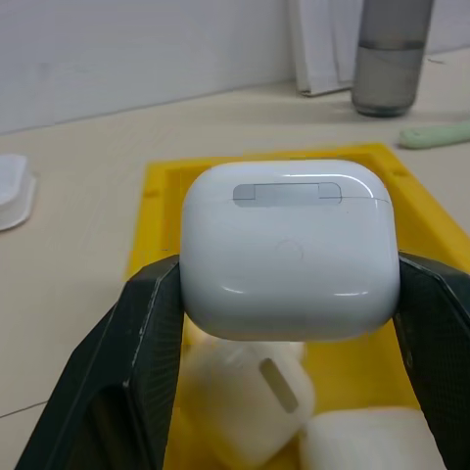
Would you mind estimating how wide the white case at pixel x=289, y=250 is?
5.0cm
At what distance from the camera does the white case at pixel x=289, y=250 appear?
Somewhere near 8.6cm.
